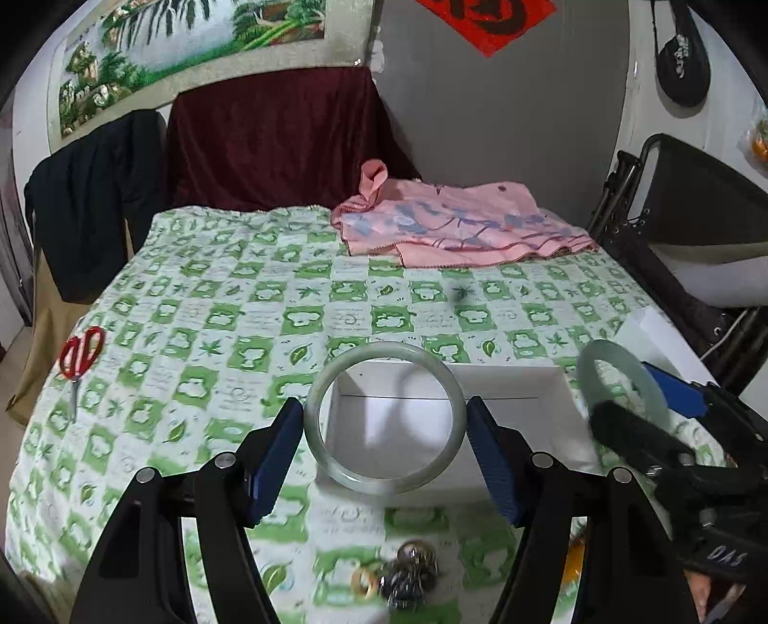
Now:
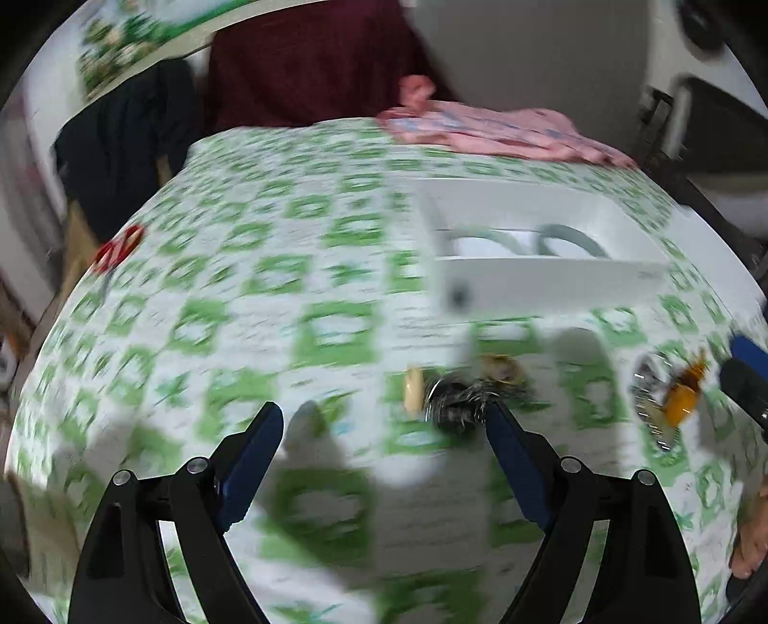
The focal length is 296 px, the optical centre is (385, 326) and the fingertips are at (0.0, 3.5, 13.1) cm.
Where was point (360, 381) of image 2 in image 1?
[297, 554]
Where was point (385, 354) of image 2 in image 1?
[316, 534]
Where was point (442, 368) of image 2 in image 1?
[365, 548]
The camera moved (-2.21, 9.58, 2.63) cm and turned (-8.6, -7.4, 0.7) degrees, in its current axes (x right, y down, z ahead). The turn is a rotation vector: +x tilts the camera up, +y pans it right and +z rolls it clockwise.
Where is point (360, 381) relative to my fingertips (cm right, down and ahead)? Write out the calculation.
In image 1: (297, 554)
Lens distortion: too large to triangulate
Depth ≈ 13.8 cm
Right of the camera = (x - centre x) · depth / focal length = (360 - 385) · 13.8 / 296 = -1.2 cm
Down from the camera = (y - centre y) · depth / focal length = (381 - 326) · 13.8 / 296 = 2.6 cm
From the fingertips = (right, down, depth) - fingertips = (-1.2, 2.6, 13.8) - (0.0, 3.5, 13.1) = (-1.2, -0.9, 0.7) cm
Between the fingers? maybe
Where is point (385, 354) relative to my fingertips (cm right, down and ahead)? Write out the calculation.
In image 1: (316, 534)
Lens distortion: too large to triangulate
Depth ≈ 14.8 cm
Right of the camera = (x - centre x) · depth / focal length = (385 - 385) · 14.8 / 296 = 0.0 cm
Down from the camera = (y - centre y) · depth / focal length = (354 - 326) · 14.8 / 296 = 1.4 cm
From the fingertips = (right, down, depth) - fingertips = (0.0, 1.4, 14.8) - (0.0, 3.5, 13.1) = (0.0, -2.1, 1.7) cm
Between the fingers? no
